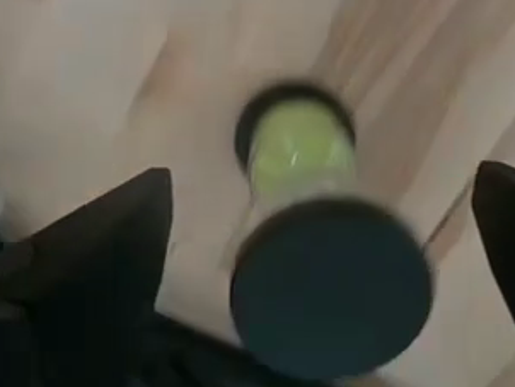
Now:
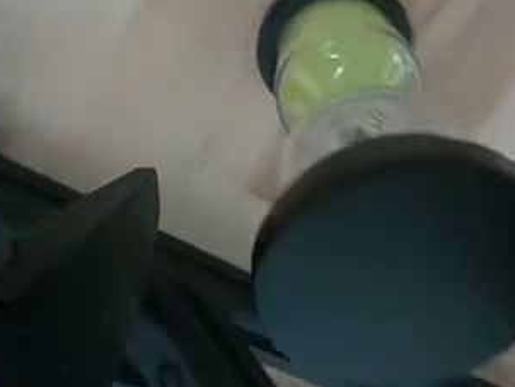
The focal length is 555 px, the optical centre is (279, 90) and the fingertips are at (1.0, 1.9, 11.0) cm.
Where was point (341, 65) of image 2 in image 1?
[296, 154]
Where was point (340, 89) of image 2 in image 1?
[295, 172]
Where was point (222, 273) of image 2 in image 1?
[210, 345]
